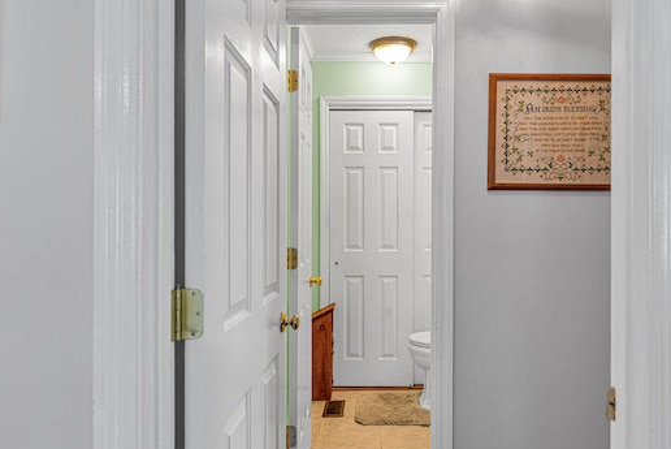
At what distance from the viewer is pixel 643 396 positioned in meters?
0.87

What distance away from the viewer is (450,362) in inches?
82.5

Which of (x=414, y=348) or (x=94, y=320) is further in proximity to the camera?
(x=414, y=348)

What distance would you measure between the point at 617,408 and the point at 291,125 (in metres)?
1.75

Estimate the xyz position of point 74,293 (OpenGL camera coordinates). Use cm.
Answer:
(-42, -11, -94)

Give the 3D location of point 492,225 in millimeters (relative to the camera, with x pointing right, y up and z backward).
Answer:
(585, -5, -2113)

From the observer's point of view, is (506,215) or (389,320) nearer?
(506,215)

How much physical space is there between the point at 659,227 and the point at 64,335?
37.3 inches

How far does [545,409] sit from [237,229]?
1445 millimetres

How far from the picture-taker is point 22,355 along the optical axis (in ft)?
3.08

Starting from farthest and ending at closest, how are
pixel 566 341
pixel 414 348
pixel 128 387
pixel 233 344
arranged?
pixel 414 348, pixel 566 341, pixel 233 344, pixel 128 387

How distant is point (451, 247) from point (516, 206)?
0.29 metres

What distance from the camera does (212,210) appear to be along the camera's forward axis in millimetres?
1092

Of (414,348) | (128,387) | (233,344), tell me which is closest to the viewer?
(128,387)

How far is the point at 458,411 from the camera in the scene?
6.93ft

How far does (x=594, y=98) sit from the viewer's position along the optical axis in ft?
6.89

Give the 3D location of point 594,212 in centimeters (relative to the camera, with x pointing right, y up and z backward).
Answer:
(97, 4, -210)

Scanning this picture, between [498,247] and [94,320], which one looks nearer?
[94,320]

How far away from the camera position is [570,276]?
210cm

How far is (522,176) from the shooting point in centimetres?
211

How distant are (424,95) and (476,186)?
2183 millimetres

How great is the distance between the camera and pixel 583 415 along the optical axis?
6.84ft

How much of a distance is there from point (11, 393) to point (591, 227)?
1886mm
